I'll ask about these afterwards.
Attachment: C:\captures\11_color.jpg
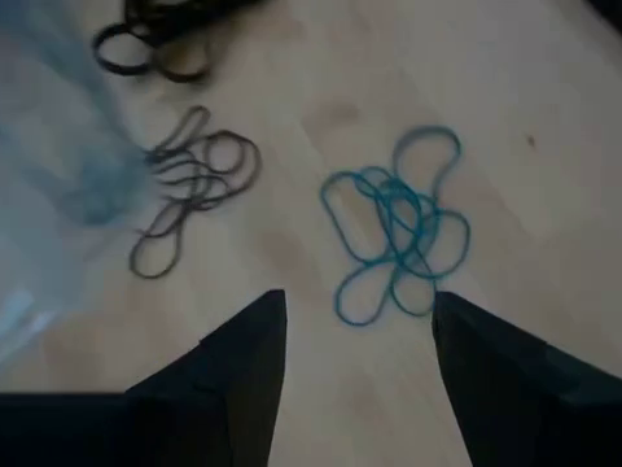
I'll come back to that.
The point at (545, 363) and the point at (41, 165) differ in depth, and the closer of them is the point at (545, 363).
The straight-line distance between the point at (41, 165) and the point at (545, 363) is 42.9 cm.
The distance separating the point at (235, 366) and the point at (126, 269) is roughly 29.0 cm.
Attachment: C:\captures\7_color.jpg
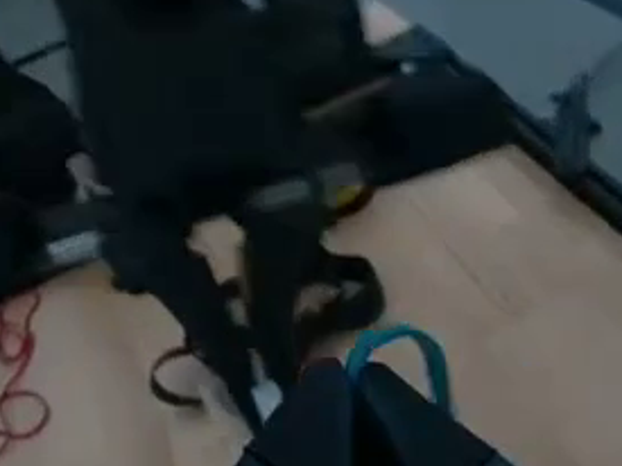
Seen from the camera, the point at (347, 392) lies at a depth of 9.2 cm.
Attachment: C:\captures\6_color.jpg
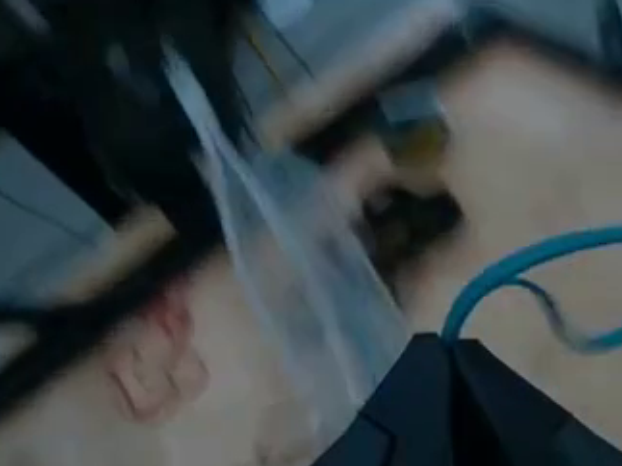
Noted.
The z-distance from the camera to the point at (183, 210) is 65.3 cm.
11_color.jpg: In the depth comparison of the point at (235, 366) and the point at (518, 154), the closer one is the point at (235, 366).
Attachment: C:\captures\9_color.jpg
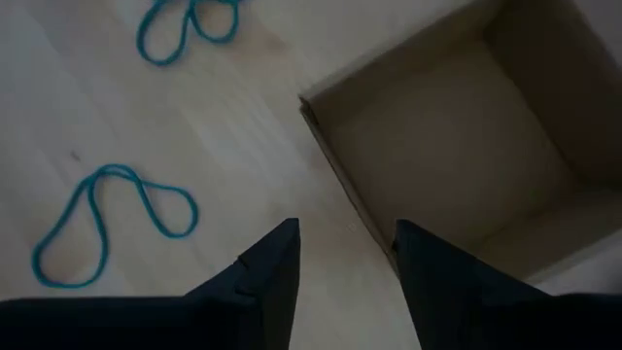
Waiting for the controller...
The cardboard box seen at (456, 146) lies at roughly 16.6 cm from the camera.
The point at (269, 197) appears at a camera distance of 17.8 cm.
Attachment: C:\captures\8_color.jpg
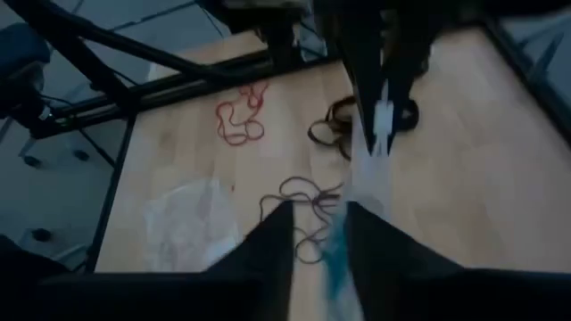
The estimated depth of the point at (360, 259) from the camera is 8.3 cm.
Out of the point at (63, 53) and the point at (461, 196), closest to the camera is the point at (461, 196).
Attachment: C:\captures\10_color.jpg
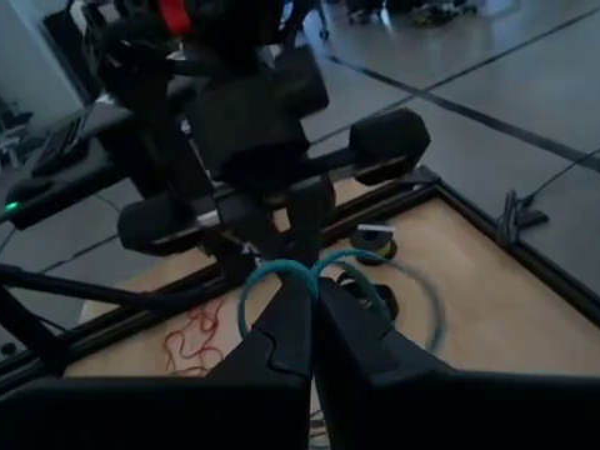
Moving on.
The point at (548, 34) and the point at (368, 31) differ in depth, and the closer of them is the point at (548, 34).
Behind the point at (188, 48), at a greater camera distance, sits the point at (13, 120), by 449.6 cm.
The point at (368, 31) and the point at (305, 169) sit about 511.9 cm from each other.
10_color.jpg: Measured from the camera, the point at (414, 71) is 328.3 cm away.
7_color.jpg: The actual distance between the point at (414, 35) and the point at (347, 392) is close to 67.5 cm.
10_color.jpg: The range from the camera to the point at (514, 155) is 198.0 cm.
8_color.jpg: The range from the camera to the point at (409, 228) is 38.0 cm.
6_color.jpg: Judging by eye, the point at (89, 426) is 58.8 cm from the camera.
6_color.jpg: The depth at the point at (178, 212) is 65.2 cm.
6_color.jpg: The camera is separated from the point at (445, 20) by 72.6 cm.
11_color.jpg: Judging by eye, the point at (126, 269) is 32.5 cm from the camera.
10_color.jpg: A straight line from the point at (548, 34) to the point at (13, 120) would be 559.7 cm long.
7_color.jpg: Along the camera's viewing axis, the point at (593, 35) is 192.2 cm out.
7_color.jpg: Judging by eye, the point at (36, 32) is 272.2 cm from the camera.
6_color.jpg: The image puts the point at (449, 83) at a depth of 64.6 cm.
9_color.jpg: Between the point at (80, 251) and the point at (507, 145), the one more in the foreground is the point at (507, 145).
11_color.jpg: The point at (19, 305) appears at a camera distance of 34.0 cm.
